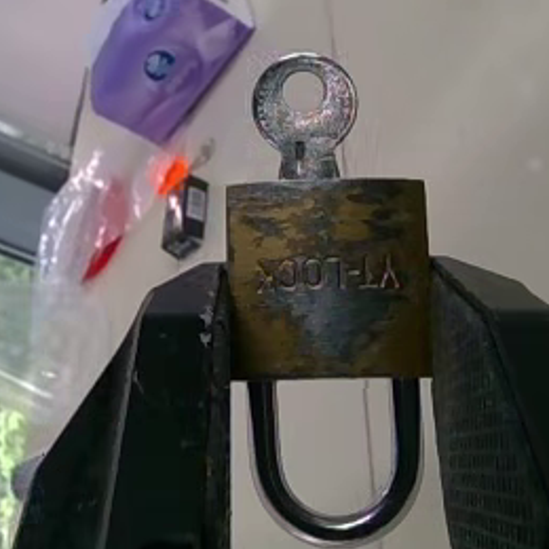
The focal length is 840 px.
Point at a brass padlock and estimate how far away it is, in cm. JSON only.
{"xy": [328, 252], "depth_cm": 9.6}
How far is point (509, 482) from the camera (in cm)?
6.7
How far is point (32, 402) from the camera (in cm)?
51.3
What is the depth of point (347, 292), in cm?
9.5
